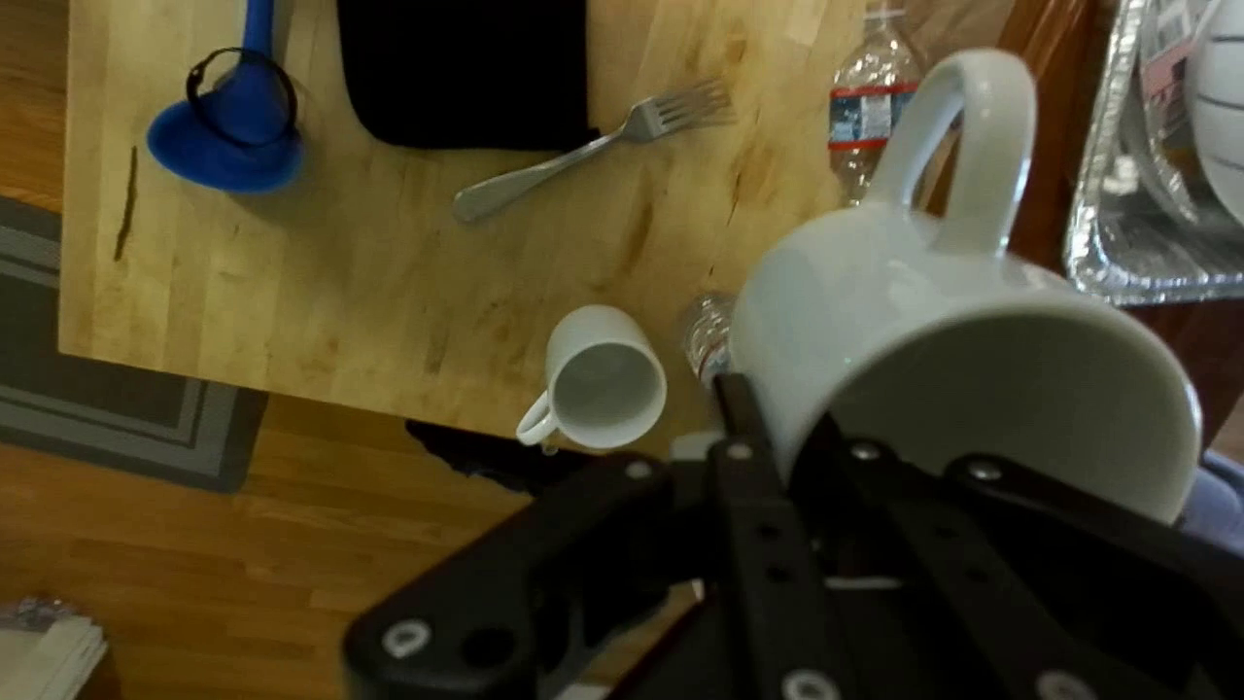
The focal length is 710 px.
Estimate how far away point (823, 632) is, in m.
0.076
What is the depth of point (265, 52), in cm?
45.4
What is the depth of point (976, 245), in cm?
14.1
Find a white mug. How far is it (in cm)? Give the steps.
Pixel: (603, 400)
Opposite edges: (546, 367), (662, 409)
Span in pixels = √((662 − 546)² + (409 − 367)²) = 123 px
Real span ≈ 8.6 cm
Distance = focal length × real span / span in pixels = 710 × 8.6 / 123 = 49.6 cm
